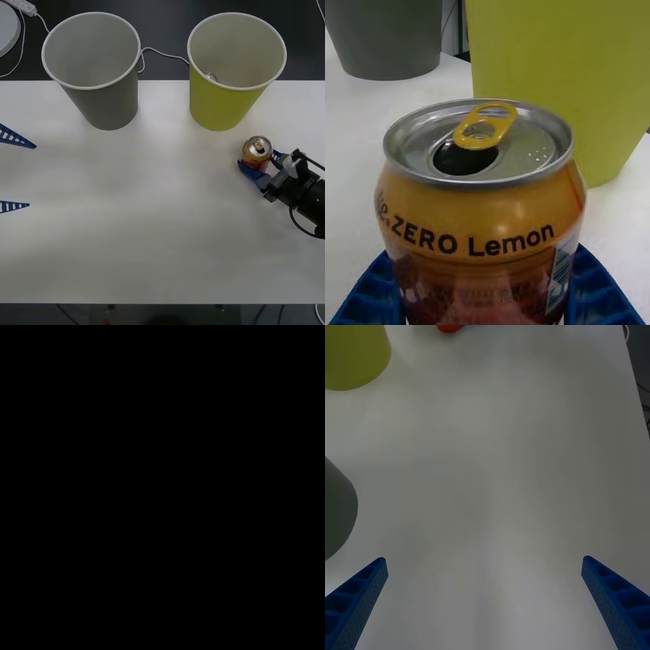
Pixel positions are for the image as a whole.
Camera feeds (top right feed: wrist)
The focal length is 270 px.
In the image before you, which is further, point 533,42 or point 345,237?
point 345,237

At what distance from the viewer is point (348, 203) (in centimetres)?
21.8

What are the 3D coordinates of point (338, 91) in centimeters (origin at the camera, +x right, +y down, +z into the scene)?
(-21.0, -10.1, 36.8)

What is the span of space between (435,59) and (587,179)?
0.32 meters

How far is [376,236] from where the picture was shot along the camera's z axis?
19.6cm

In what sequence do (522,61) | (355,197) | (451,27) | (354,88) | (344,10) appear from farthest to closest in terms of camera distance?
(451,27)
(354,88)
(344,10)
(355,197)
(522,61)

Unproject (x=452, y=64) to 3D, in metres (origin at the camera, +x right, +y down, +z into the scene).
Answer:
(-0.062, -0.170, 0.456)

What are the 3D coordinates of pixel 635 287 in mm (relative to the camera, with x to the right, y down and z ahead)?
(97, 82, 177)

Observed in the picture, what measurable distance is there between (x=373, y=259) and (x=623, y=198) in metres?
0.21

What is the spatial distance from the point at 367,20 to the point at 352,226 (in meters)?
0.27

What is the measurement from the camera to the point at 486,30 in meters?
0.18

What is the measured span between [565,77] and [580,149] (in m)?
0.06

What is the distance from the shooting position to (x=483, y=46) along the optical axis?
0.626 ft

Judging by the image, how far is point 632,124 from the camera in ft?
0.65

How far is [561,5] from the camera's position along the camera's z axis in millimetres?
140

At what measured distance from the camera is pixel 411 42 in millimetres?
372

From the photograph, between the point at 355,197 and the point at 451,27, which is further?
the point at 451,27

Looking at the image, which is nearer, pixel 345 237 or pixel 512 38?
pixel 512 38

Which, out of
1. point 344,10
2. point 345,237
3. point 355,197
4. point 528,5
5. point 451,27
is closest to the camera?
point 528,5

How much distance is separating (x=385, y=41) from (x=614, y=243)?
362 mm

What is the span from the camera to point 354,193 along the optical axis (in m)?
0.23

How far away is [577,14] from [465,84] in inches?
10.63

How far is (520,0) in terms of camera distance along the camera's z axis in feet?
0.48
